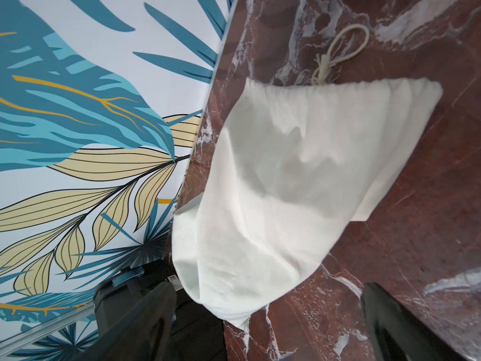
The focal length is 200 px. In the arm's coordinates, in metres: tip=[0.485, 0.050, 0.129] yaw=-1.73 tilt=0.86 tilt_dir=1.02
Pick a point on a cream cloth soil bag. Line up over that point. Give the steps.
Cream cloth soil bag: pixel (315, 147)
Spot straight below the gripper: (367, 226)
Offset right in the image ≈ -0.009 m
Offset up in the image ≈ 0.062 m
Image right, in the arm's axes = (cos(yaw), sin(yaw)) = (cos(-1.73), sin(-1.73)) = (-0.159, -0.987)
Image up, in the arm's axes = (-sin(yaw), cos(yaw)) = (0.987, -0.159)
Move = offset right * image right + offset up * image up = -0.009 * (-0.159, -0.987) + 0.062 * (0.987, -0.159) = (0.063, -0.001) m
New position = tip + move = (0.485, 0.050) + (0.063, -0.001) = (0.548, 0.049) m
Length of the move = sqrt(0.063^2 + (-0.001)^2) = 0.063 m
Lined up before moving (within 0.02 m)? 0.063 >= 0.02, so no
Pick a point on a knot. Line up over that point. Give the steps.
Knot: pixel (325, 63)
Spot straight below the gripper: (367, 226)
Offset right in the image ≈ -0.038 m
Offset up in the image ≈ 0.126 m
Image right, in the arm's axes = (cos(yaw), sin(yaw)) = (cos(-1.73), sin(-1.73)) = (-0.159, -0.987)
Image up, in the arm's axes = (-sin(yaw), cos(yaw)) = (0.987, -0.159)
Move = offset right * image right + offset up * image up = -0.038 * (-0.159, -0.987) + 0.126 * (0.987, -0.159) = (0.130, 0.017) m
New position = tip + move = (0.485, 0.050) + (0.130, 0.017) = (0.615, 0.067) m
Length of the move = sqrt(0.130^2 + 0.017^2) = 0.131 m
Lined up before moving (within 0.02 m)? 0.131 >= 0.02, so no
